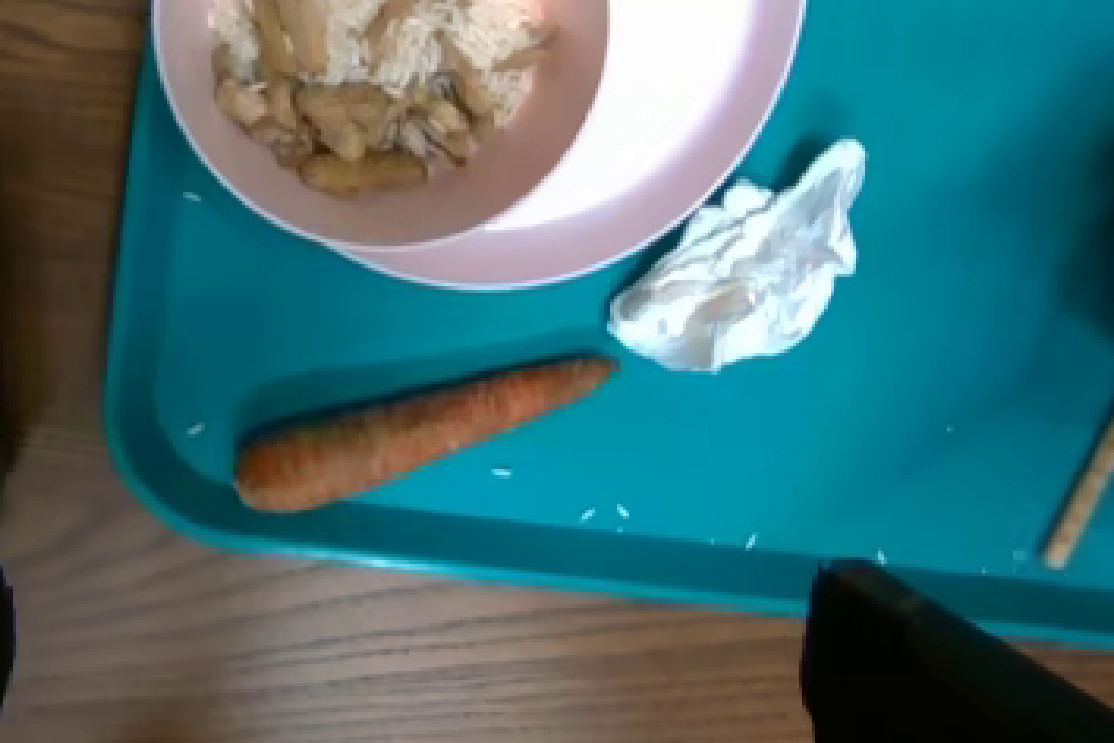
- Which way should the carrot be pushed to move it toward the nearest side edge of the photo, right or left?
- left
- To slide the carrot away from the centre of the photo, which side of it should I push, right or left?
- right
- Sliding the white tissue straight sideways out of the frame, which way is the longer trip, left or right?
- left
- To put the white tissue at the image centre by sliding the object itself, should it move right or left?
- left
